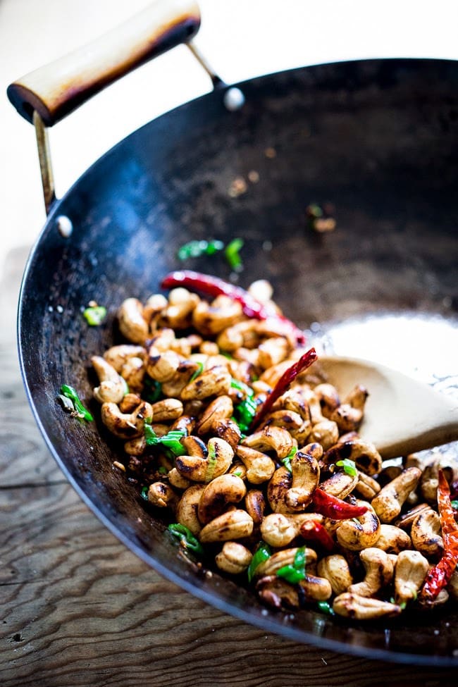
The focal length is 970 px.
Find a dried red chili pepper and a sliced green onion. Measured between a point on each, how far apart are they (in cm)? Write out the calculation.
Dried red chili pepper: at (231, 292), depth ≈ 48.9 cm
Sliced green onion: at (199, 249), depth ≈ 50.0 cm
Offset in the image plane ≈ 2.9 cm
Depth offset = 50.0 - 48.9 = 1.1 cm
Straight-line distance = √(offset in the image plane² + depth offset²) = √(2.9² + 1.1²) = 3.1 cm
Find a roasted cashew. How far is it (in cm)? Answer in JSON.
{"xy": [363, 607], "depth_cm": 37.0}
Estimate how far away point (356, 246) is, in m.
0.522
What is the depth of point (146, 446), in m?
0.411
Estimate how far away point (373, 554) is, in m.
0.381
